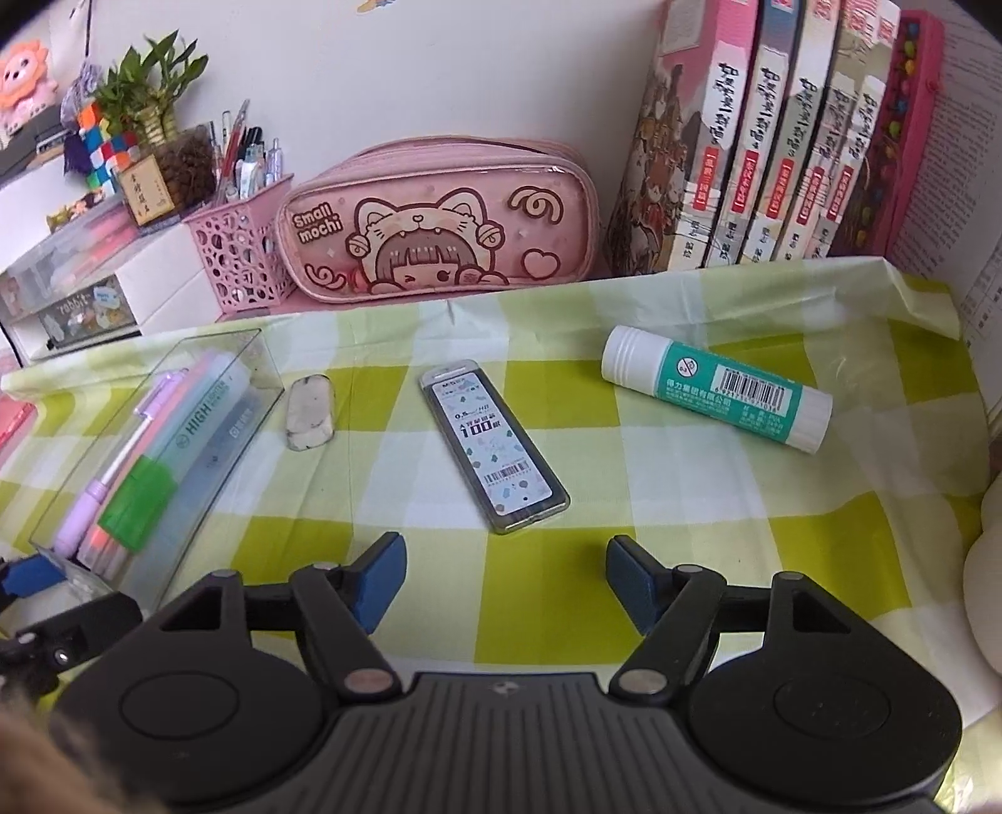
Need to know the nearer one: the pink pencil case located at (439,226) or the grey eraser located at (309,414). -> The grey eraser.
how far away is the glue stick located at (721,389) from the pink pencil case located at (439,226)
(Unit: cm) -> 20.2 cm.
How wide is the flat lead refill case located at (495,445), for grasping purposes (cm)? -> 3.4 cm.
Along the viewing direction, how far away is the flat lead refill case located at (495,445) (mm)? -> 205 mm.
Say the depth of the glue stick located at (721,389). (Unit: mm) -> 194 mm.
